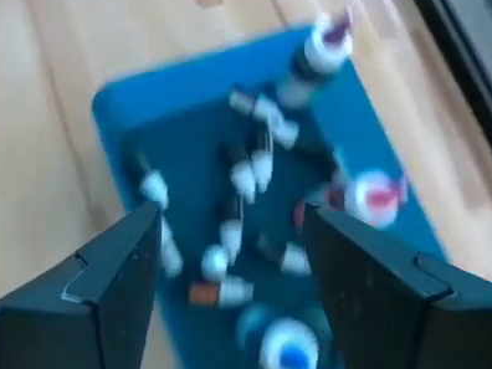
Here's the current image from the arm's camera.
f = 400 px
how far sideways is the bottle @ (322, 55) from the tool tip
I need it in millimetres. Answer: right by 62 millimetres
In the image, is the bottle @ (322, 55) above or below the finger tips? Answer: above
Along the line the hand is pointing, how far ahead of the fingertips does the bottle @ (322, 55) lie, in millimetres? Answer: 159 millimetres
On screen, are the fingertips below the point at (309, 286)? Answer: no
